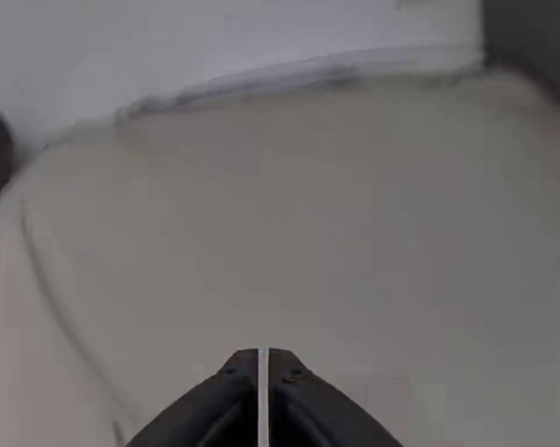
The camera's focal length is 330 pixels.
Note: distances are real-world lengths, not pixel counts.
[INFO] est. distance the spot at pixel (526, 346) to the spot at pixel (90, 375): 616 mm
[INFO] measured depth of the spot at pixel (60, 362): 434 mm
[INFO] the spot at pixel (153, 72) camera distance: 1156 mm
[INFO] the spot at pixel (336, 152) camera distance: 722 mm
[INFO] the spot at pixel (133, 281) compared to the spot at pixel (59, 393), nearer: the spot at pixel (59, 393)
